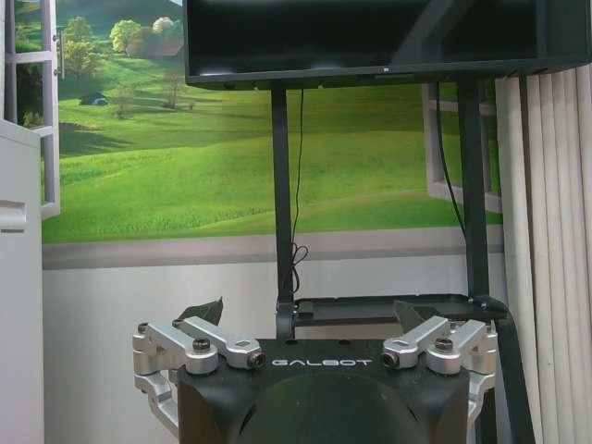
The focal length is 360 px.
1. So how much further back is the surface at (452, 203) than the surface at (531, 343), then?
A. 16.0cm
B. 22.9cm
A.
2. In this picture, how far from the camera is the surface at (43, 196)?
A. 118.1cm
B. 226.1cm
A.
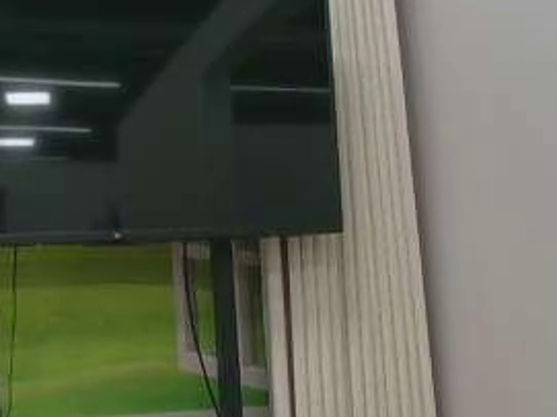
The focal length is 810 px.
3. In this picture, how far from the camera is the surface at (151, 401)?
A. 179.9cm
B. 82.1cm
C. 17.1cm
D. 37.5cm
A.
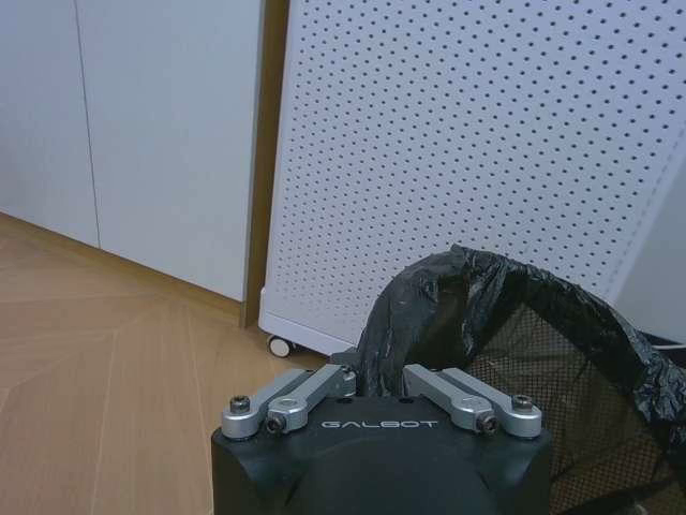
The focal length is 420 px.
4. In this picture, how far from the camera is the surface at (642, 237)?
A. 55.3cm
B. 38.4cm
A.
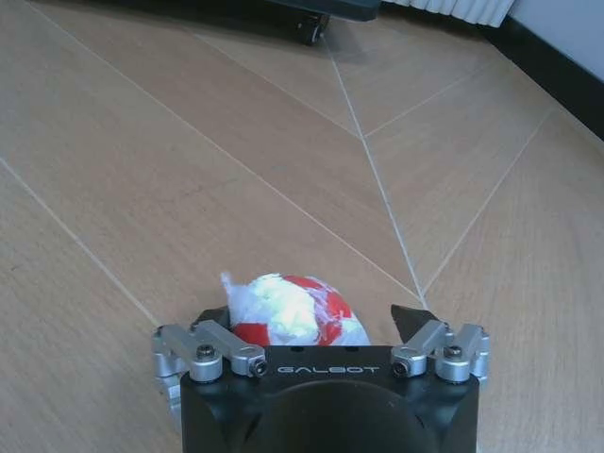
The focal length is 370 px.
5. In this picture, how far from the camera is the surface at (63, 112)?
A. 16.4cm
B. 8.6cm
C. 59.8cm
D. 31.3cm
D.
